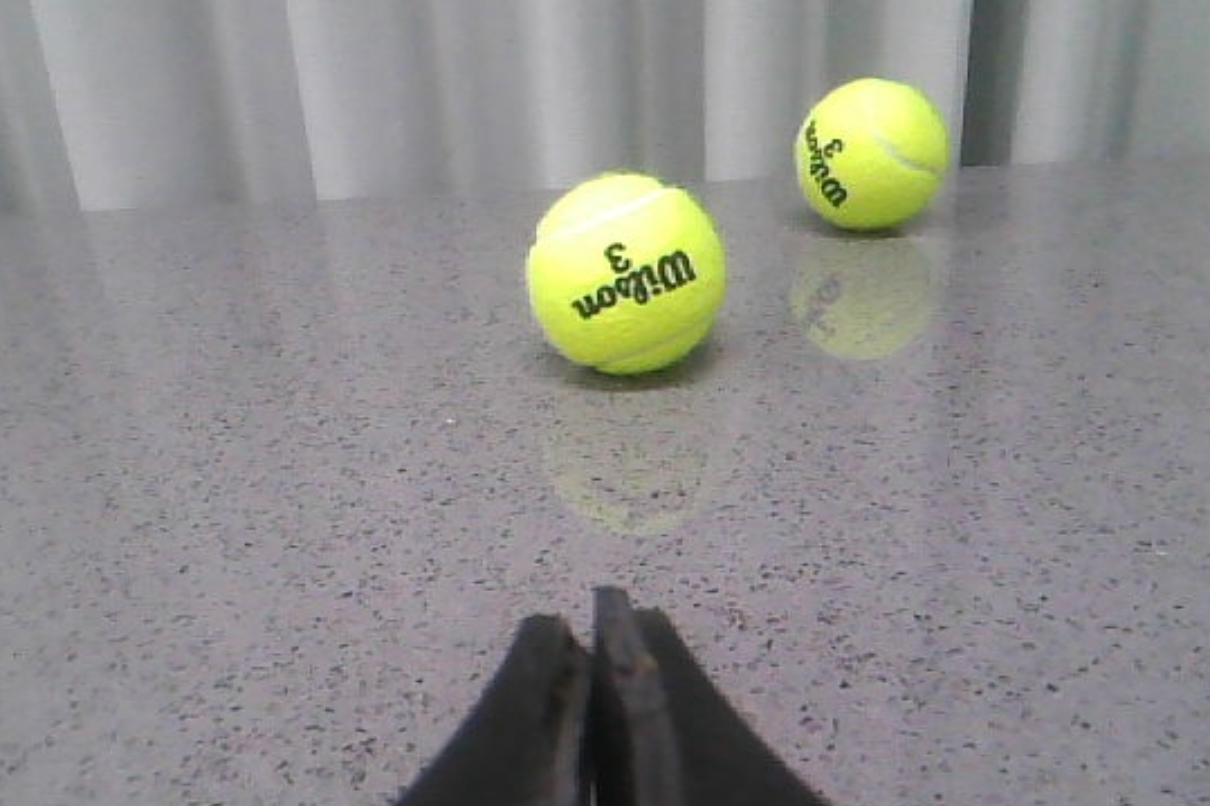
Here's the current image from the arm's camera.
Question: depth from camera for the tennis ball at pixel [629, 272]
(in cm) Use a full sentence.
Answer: The tennis ball at pixel [629, 272] is at a depth of 33.3 cm.

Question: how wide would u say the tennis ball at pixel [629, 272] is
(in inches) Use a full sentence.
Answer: The physical width of the tennis ball at pixel [629, 272] comes out to 2.5 in.

